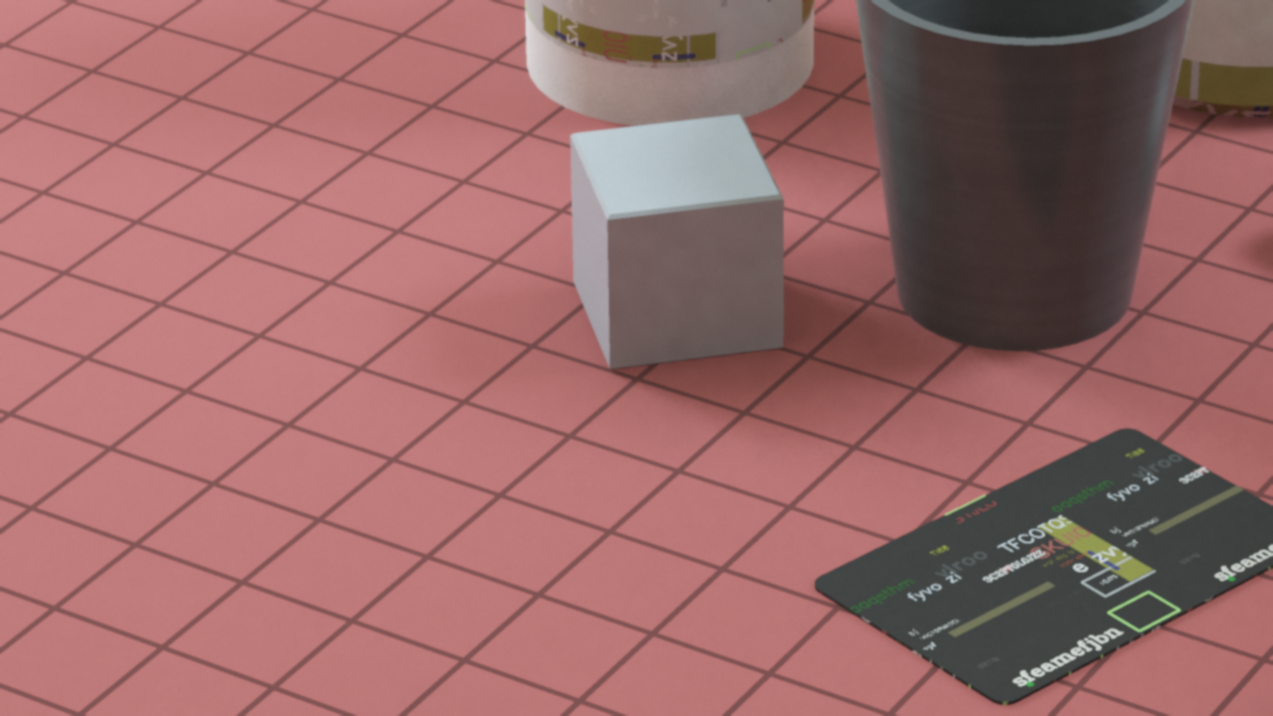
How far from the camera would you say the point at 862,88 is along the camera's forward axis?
1.09 metres

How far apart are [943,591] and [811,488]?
0.04 m

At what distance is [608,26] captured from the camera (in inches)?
42.10

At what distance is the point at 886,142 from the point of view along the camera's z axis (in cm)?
98.4

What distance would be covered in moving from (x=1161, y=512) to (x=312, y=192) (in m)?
0.22

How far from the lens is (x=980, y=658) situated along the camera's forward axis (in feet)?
2.95

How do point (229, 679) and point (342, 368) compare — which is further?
point (342, 368)

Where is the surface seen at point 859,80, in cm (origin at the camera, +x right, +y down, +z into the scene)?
(5.1, -6.3, 109.8)

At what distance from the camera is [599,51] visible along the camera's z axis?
3.523ft

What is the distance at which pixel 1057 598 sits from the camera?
916mm

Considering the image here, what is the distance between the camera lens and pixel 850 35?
111.6 centimetres

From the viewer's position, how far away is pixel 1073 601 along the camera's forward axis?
915 millimetres

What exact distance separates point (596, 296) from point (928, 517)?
9.5 cm

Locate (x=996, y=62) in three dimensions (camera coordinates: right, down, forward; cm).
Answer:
(7.1, -5.8, 95.0)

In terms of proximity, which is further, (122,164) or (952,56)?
(122,164)

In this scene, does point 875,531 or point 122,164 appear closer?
point 875,531

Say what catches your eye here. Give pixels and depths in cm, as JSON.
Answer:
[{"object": "cube", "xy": [677, 241], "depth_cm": 97.7}]

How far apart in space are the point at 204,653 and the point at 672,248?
138mm
